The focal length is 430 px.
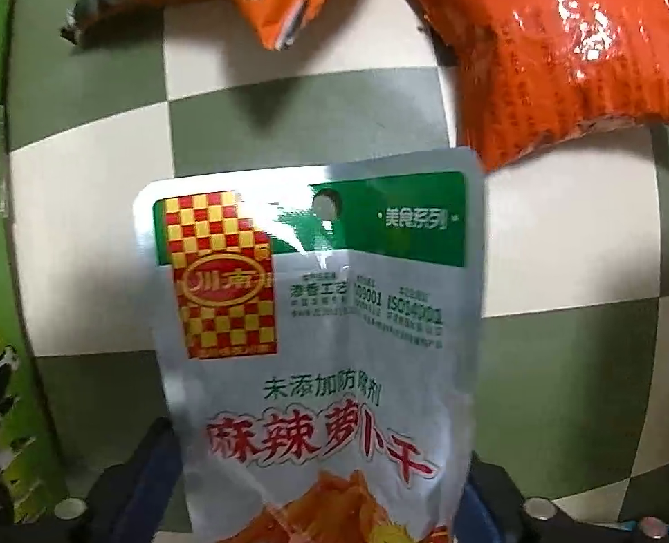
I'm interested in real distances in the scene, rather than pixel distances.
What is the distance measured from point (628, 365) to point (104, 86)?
18.7cm

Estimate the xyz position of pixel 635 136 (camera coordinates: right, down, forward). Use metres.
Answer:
(0.094, -0.044, 0.103)

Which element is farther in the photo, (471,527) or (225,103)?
(225,103)

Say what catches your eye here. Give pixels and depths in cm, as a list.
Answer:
- checkered counter (91, 201): 11.0 cm
- silver radish pouch (319, 353): 10.9 cm

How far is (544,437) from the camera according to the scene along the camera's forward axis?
0.118 m

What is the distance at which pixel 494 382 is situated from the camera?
0.116 m

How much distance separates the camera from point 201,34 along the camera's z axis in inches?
4.02

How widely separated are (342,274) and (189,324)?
0.143 ft

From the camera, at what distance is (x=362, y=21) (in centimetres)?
10.1

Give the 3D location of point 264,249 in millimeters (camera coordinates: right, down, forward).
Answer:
(-17, -6, 106)

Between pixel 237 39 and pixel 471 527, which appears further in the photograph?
pixel 237 39

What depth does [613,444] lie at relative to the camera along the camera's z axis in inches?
4.67

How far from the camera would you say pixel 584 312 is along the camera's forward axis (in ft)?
0.368

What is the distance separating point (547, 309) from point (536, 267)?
0.013m

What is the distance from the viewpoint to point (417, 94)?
0.104 m

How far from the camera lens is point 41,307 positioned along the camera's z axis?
0.377 feet

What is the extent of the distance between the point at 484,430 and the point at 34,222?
15.7 cm
